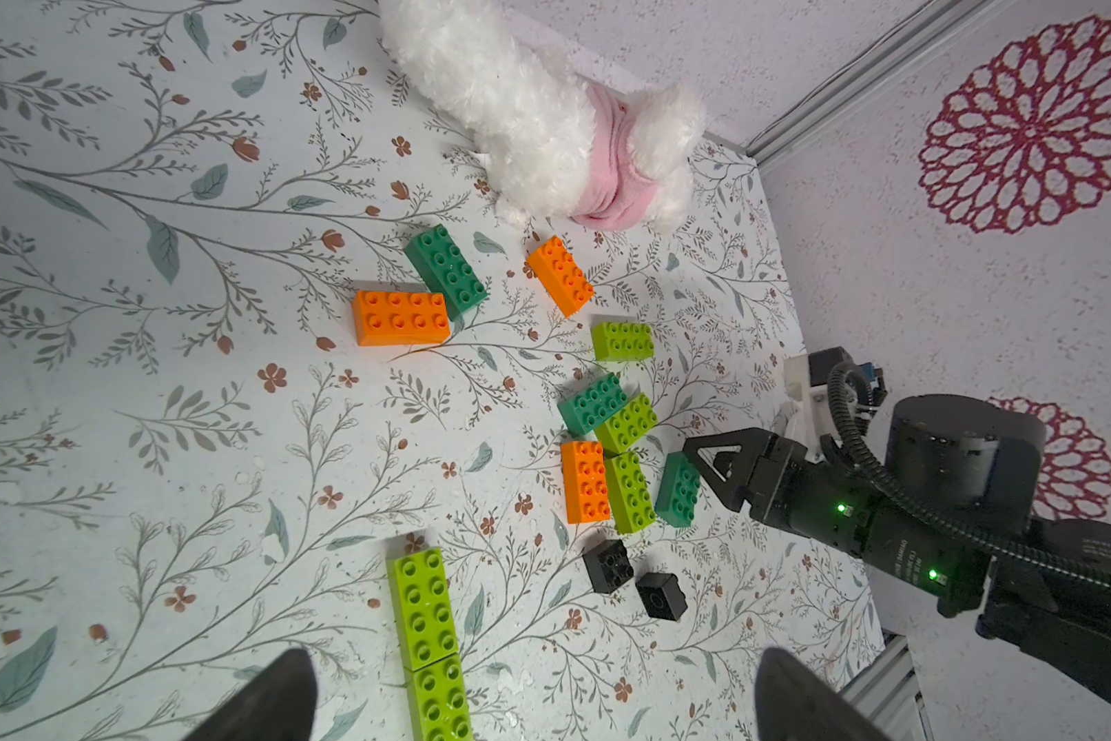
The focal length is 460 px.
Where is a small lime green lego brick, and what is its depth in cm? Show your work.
Pixel: (420, 595)
Endpoints: (395, 613), (450, 604)
Size in the image = √((450 - 395)² + (613 - 604)²) = 56 px
Actual size ≈ 3.4 cm
Depth = focal length · actual size / size in the image = 460 · 3.4 / 56 = 27.9 cm
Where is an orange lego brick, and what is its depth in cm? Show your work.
Pixel: (392, 317)
Endpoints: (355, 318), (448, 318)
Size in the image = 448 - 355 = 93 px
Actual size ≈ 6.4 cm
Depth = focal length · actual size / size in the image = 460 · 6.4 / 93 = 31.7 cm
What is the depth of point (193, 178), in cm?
29.6
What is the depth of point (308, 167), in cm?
33.8
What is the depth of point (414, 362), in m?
0.35
